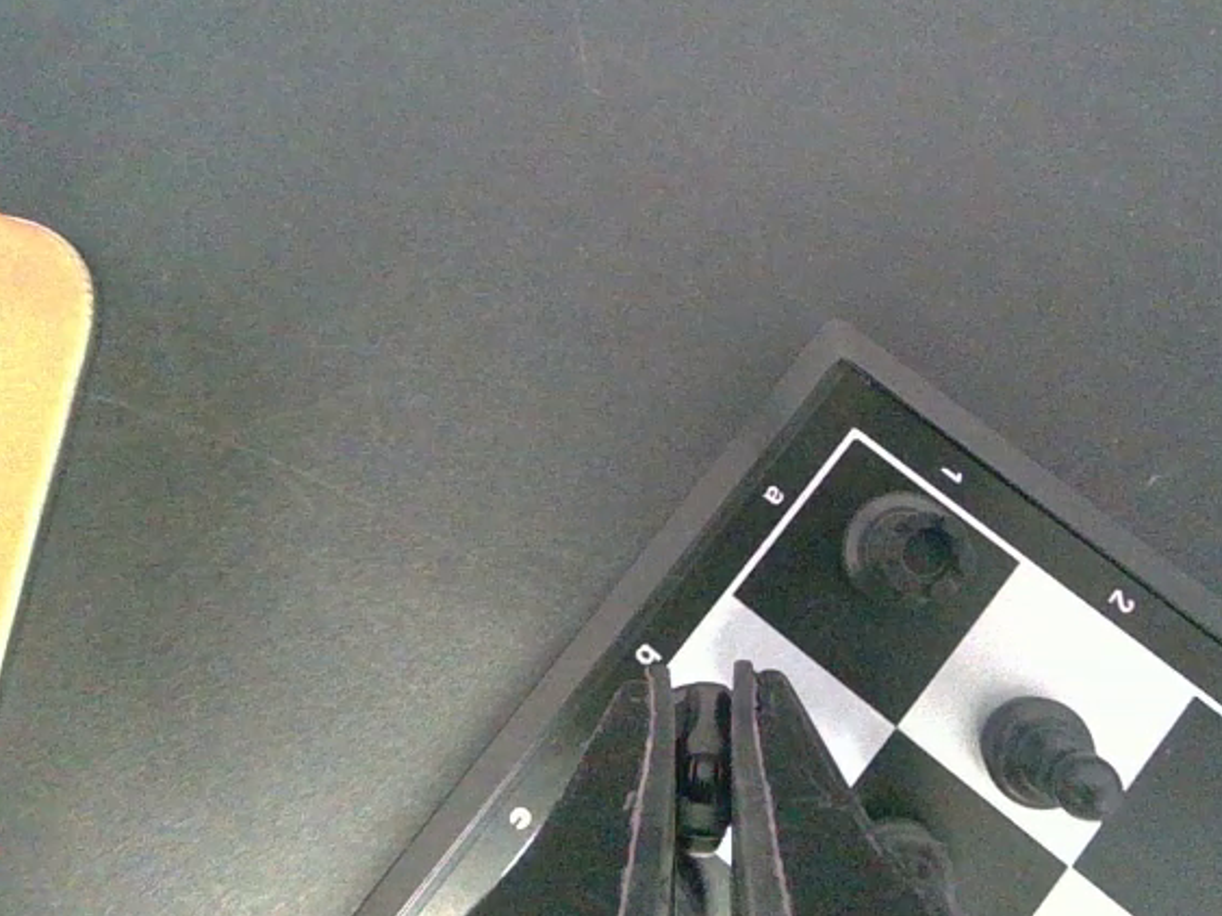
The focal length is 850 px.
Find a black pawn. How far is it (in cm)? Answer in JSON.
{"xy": [1042, 762], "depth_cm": 11.5}
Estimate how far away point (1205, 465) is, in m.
0.145
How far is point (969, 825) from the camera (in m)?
0.125
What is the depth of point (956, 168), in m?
0.155
